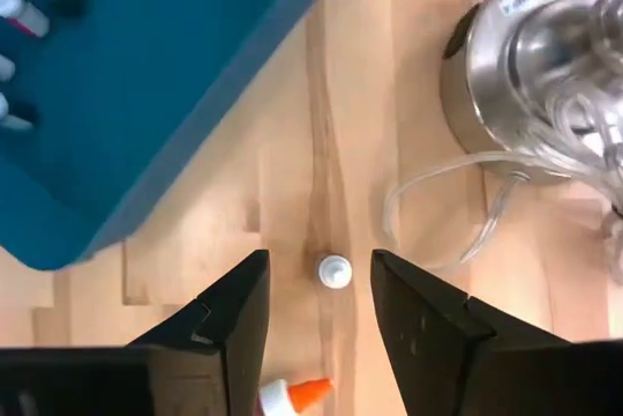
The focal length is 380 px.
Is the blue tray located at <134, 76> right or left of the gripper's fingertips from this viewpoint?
Left
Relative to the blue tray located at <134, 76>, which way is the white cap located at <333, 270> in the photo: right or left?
Right
